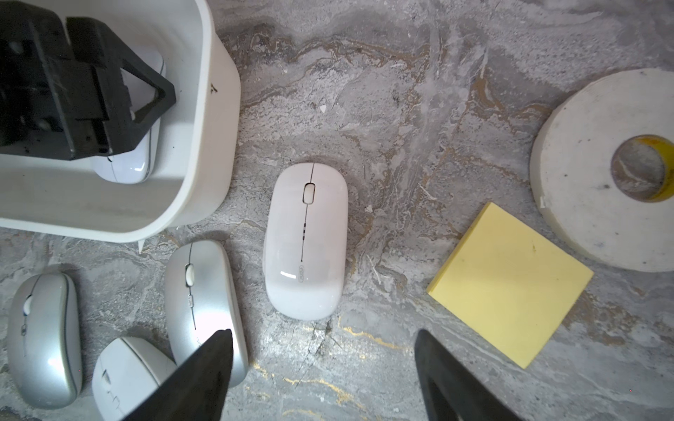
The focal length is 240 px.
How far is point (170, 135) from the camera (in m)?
0.21
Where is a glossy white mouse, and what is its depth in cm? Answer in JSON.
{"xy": [127, 168], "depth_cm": 20.3}
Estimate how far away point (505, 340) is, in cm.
16.1
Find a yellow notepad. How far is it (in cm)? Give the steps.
Location: (509, 281)
Endpoints: (476, 330), (542, 236)
Apparent span = √((542 - 476)² + (330 - 236)²) = 115 px
True span ≈ 7.6 cm
Depth = focal length × true span / apparent span = 240 × 7.6 / 115 = 15.9 cm
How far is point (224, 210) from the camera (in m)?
0.20
